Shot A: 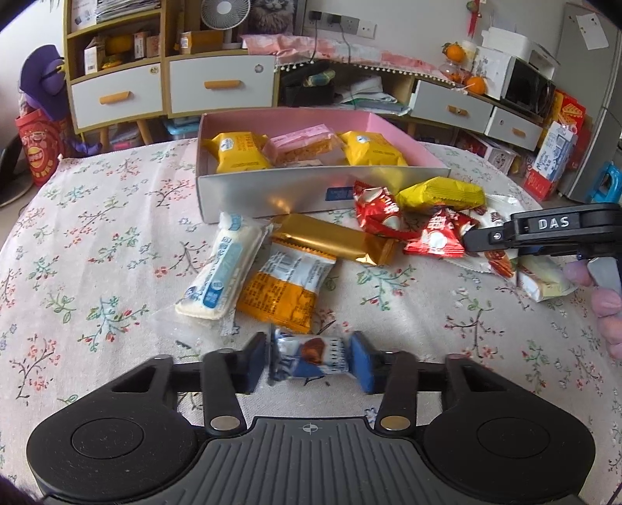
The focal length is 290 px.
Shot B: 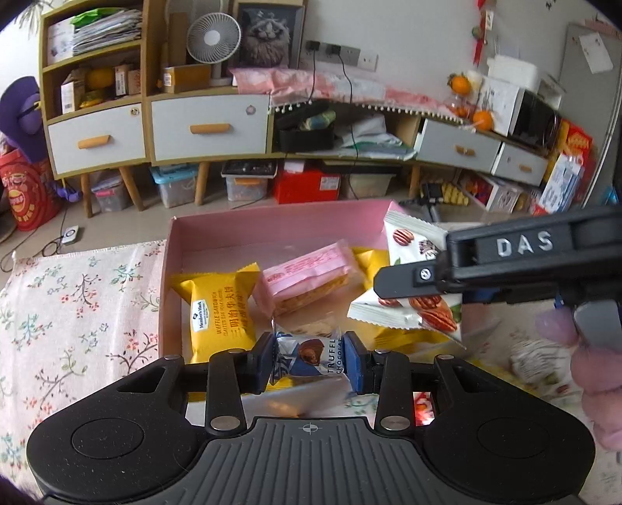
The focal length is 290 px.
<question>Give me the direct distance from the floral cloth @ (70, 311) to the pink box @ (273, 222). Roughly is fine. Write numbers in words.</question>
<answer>Twenty-three centimetres</answer>
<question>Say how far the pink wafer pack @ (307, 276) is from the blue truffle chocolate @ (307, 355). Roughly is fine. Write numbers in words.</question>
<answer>Eleven centimetres</answer>
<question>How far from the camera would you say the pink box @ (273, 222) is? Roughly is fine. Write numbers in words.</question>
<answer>Thirty centimetres</answer>
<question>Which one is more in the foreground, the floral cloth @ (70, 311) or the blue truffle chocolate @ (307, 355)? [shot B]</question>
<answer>The blue truffle chocolate</answer>
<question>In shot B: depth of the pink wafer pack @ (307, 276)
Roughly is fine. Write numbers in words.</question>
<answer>Twenty-three centimetres</answer>
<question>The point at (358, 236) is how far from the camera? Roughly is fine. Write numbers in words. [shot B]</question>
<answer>Thirty-five centimetres</answer>
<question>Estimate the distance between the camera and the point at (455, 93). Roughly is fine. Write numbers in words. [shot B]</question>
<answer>One hundred six centimetres</answer>
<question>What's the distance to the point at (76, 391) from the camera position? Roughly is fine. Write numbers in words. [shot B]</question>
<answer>Fifteen centimetres</answer>
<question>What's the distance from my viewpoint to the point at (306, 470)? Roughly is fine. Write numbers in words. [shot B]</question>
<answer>Five centimetres</answer>
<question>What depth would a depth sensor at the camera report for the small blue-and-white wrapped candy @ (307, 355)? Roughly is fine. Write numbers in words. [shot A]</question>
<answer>Thirteen centimetres</answer>
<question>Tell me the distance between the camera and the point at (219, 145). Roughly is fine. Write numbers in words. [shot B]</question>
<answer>Eighty-two centimetres</answer>
